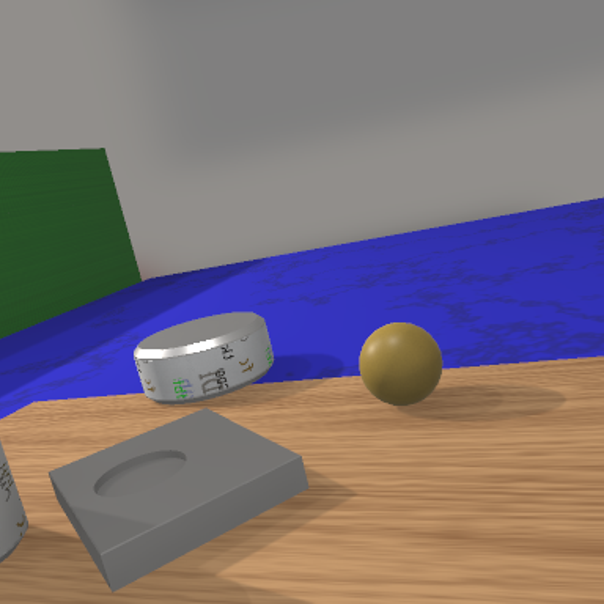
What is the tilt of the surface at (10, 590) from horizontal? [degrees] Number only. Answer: 0
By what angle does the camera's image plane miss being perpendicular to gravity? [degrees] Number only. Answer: 79
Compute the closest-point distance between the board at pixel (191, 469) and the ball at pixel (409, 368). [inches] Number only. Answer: 2.2
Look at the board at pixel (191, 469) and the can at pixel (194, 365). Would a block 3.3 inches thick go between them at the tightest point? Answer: No.
